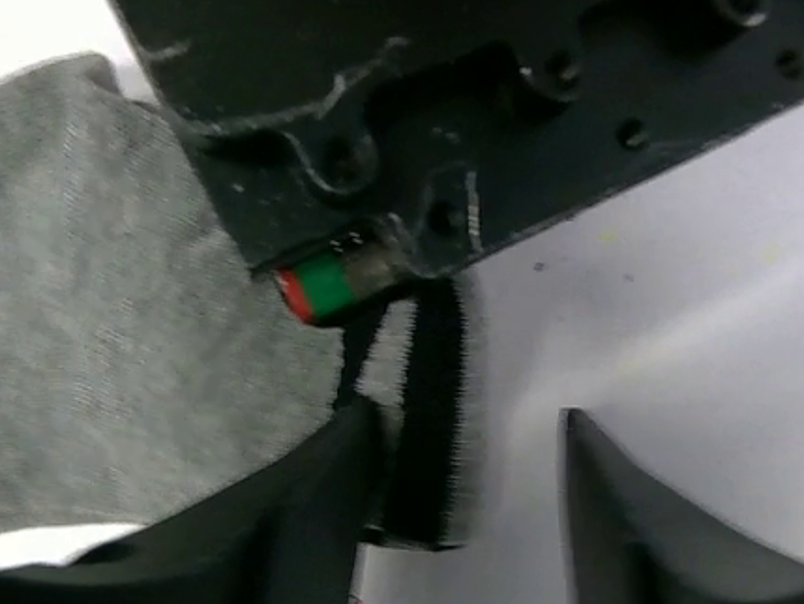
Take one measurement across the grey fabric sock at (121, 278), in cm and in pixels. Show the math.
Physical size ≈ 9.7 cm
Edges: (121, 96), (121, 520)
Size in pixels = 520 - 96 = 424 px
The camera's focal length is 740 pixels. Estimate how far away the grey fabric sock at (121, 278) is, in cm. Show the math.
Distance = focal length · physical size / size in pixels = 740 · 9.7 / 424 = 16.9 cm
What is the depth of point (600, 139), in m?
0.078
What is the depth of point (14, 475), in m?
0.157
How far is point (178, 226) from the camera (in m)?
0.168
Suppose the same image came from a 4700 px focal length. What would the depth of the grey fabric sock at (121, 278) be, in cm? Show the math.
Distance = focal length · physical size / size in pixels = 4700 · 9.7 / 424 = 107.5 cm
